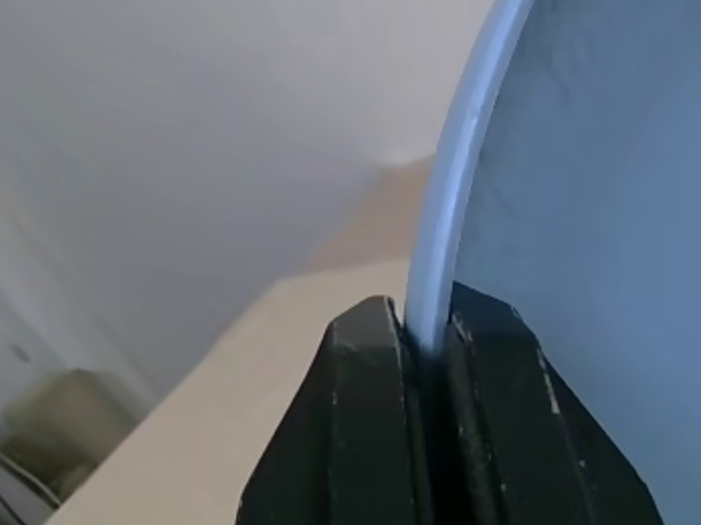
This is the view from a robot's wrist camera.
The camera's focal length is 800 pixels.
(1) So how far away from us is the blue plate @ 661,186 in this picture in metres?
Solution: 0.127 m
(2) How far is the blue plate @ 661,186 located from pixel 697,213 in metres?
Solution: 0.009 m
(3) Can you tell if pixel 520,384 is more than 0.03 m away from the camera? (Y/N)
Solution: Y
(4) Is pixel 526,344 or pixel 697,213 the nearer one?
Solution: pixel 526,344
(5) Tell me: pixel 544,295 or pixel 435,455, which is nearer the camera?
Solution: pixel 435,455
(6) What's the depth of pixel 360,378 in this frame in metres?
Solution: 0.073 m
